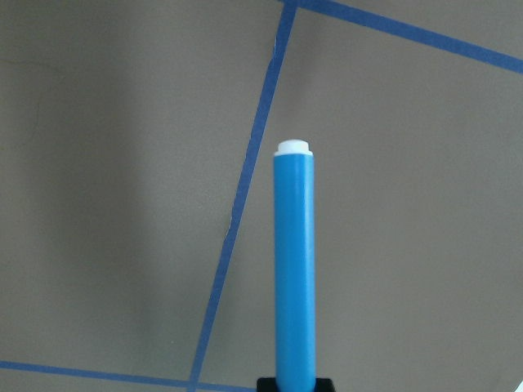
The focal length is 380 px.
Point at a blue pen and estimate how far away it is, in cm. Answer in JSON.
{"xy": [292, 157], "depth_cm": 12.3}
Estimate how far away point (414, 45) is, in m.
0.29
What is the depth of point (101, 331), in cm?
38.0
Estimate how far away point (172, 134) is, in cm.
30.6
